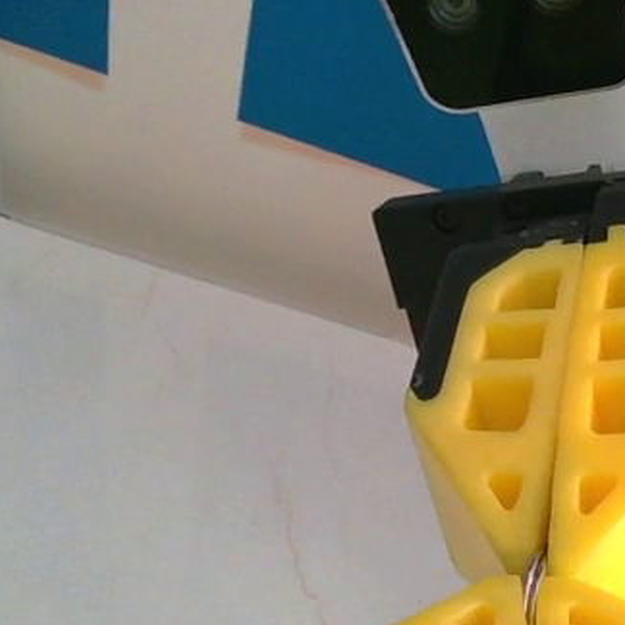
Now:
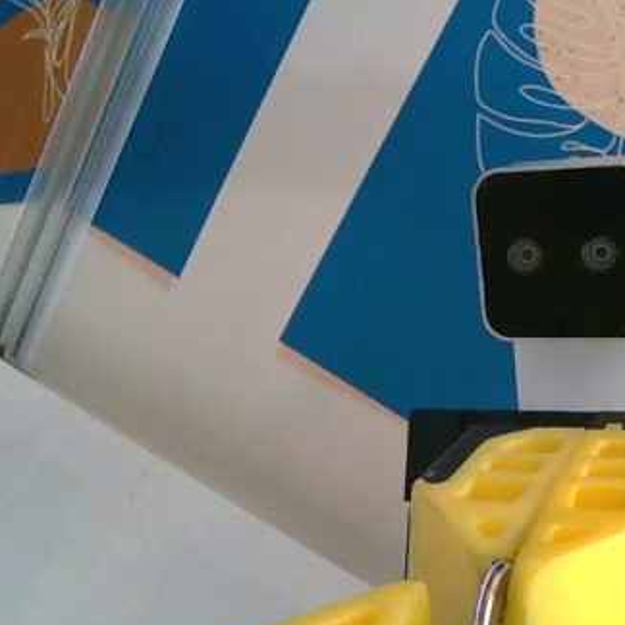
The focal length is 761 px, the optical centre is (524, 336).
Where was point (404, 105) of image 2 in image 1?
out of view
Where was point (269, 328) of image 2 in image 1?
[222, 109]
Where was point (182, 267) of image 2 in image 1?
[106, 61]
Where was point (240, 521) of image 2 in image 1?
[259, 310]
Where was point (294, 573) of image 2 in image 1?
[326, 347]
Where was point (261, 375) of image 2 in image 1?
[232, 159]
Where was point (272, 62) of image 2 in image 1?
out of view
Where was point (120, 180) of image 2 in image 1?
out of view
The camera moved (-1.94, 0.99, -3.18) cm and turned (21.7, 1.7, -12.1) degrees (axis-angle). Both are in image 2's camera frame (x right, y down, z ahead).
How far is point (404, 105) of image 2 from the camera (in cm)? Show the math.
Match in image 1: out of view, so can't triangulate
Estimated depth ~ 64.9 cm
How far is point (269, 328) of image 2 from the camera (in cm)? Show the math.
Match in image 1: (222, 109)
Lens distortion: small
With the camera's turn undone = (222, 109) rotated by (-21.7, -1.7, 12.1) degrees = (235, 343)
Shift in x = 235 - 269 = -34 px
Pixels from centre = 235 - 524 = -289 px
Depth = (focal length * move right - pixels from centre * move ahead) / shift = (761 * (-1.94) - (-289) * (-3.18)) / (-34) = (-1476.34 - 919.02) / (-34) = -2395.36 / (-34) = 70.5 cm
